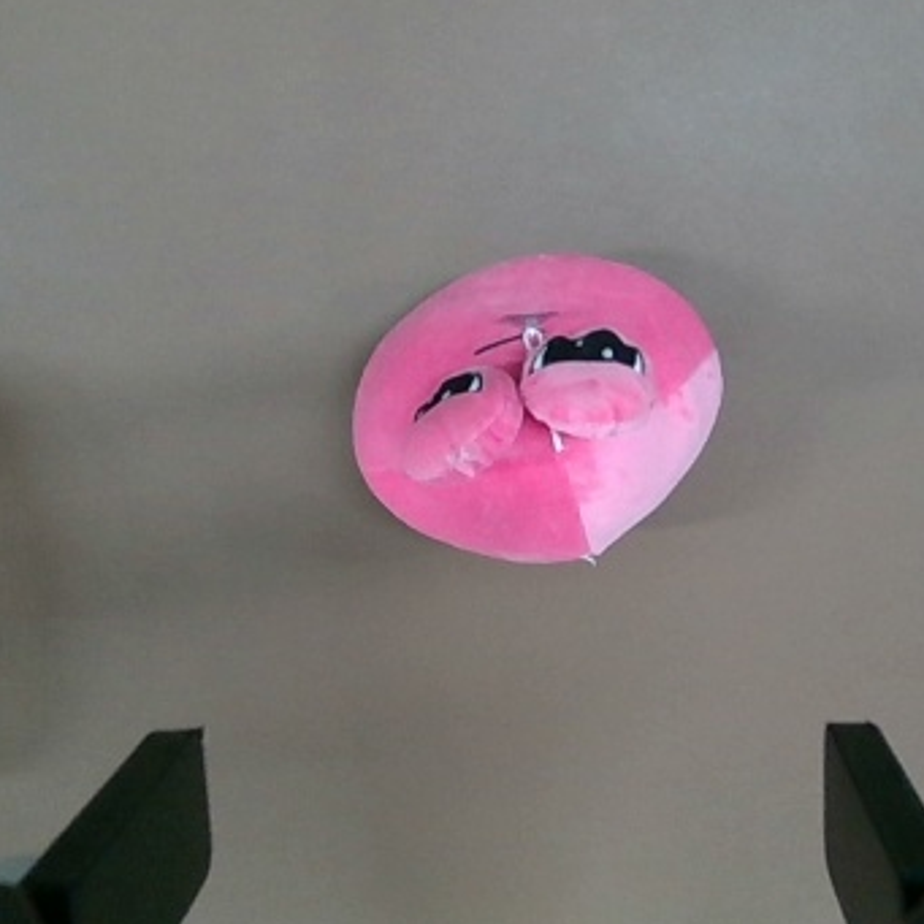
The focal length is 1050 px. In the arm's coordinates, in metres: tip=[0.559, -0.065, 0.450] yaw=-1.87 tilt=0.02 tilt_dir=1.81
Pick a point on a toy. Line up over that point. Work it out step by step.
Toy: at (535, 410)
Spot straight below the gripper: (567, 423)
Error right in the picture ≈ -0.014 m
Error up in the picture ≈ 0.003 m
Picture right, in the arm's axes = (cos(yaw), sin(yaw)) = (cos(-1.87), sin(-1.87)) = (-0.295, -0.956)
Picture up, in the arm's axes = (-sin(yaw), cos(yaw)) = (0.956, -0.295)
Move = error right × picture right + error up × picture up = -0.014 × (-0.295, -0.956) + 0.003 × (0.956, -0.295) = (0.007, 0.012) m
Target = tip + move = (0.559, -0.065) + (0.007, 0.012) = (0.566, -0.053) m
Length of the move = √(0.007² + 0.012²) = 0.014 m
Lined up before moving (within 0.02 m)? 0.014 < 0.02, so yes
